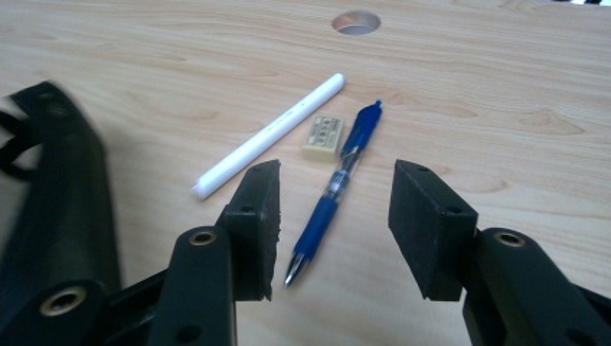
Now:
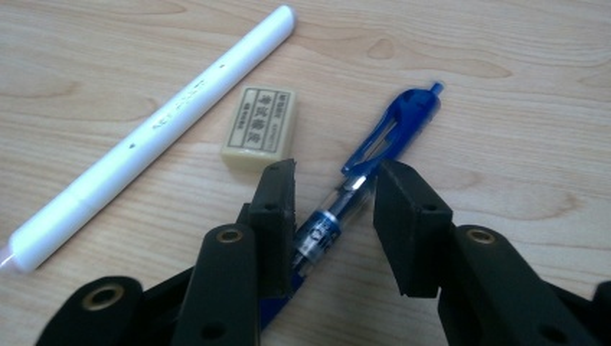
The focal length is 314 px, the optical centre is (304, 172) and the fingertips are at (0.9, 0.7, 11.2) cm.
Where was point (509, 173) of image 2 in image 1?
[467, 168]
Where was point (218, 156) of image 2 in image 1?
[297, 152]
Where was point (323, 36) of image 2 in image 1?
[361, 91]
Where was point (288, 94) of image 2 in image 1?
[340, 120]
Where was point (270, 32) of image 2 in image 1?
[329, 87]
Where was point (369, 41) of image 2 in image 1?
[389, 94]
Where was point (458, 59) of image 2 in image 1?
[444, 106]
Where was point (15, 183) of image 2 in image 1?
[189, 161]
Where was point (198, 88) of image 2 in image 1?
[288, 115]
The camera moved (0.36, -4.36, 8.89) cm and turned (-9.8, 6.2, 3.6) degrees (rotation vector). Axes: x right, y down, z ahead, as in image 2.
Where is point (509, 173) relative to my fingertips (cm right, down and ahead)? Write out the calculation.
In image 1: (467, 168)
Lens distortion: small
Without the rotation = (467, 168) rotated by (9.8, -6.2, -3.6) degrees = (426, 106)
Parallax in x = 426 - 509 = -83 px
Pixels from centre = 426 - 304 = 122 px
Depth = (focal length × move right - pixels from centre × move ahead) / parallax = (314 × 0.36 - 122 × 8.89) / (-83) = (113.04 - 1084.58) / (-83) = -971.54 / (-83) = 11.7 cm
Right of the camera = (x - centre x) × depth / focal length = (509 - 304) × 11.7 / 314 = 7.6 cm
Down from the camera = (y - centre y) × depth / focal length = (173 - 172) × 11.7 / 314 = 0.0 cm
Offset = (right, down, depth) - fingertips = (7.6, 0.0, 11.7) - (0.9, 0.7, 11.2) = (6.7, -0.7, 0.5) cm
Between the fingers? no
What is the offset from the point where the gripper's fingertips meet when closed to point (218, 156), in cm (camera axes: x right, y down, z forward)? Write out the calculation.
In image 1: (297, 152)
Lens distortion: small
Without the rotation = (297, 152) rotated by (9.8, -6.2, -3.6) degrees = (259, 98)
Parallax in y = 98 - 156 = -58 px
Pixels from centre = 98 - 172 = -74 px
Depth = (focal length × move down - pixels from centre × move ahead) / parallax = (314 × (-4.36) - (-74) × 8.89) / (-58) = (-1369.04 - (-657.86)) / (-58) = -711.18 / (-58) = 12.3 cm
Right of the camera = (x - centre x) × depth / focal length = (218 - 304) × 12.3 / 314 = -3.4 cm
Down from the camera = (y - centre y) × depth / focal length = (156 - 172) × 12.3 / 314 = -0.6 cm
Offset = (right, down, depth) - fingertips = (-3.4, -0.6, 12.3) - (0.9, 0.7, 11.2) = (-4.3, -1.3, 1.1) cm
Between the fingers? maybe
